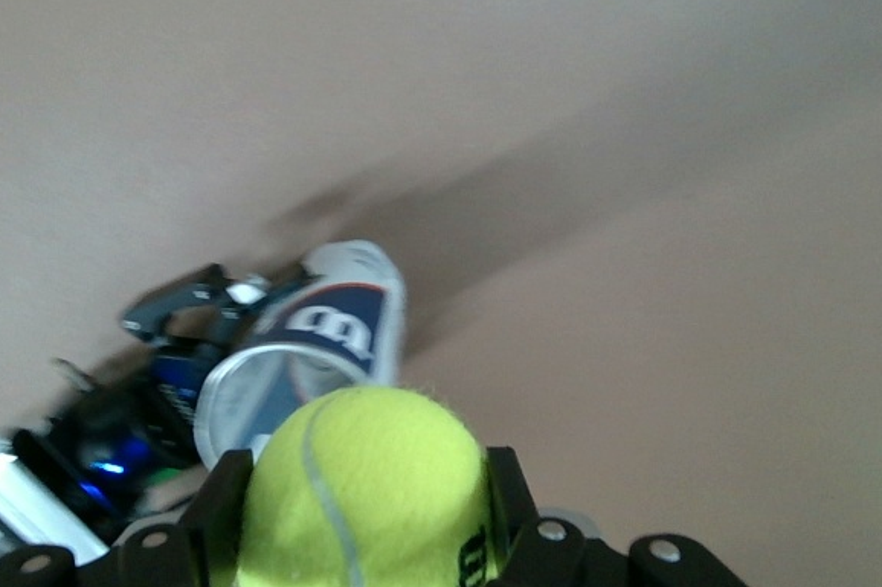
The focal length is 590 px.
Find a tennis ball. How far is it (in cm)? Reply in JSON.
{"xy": [362, 506], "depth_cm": 11.7}
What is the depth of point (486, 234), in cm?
41.9
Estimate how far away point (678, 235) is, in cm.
41.0
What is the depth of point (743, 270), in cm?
41.6
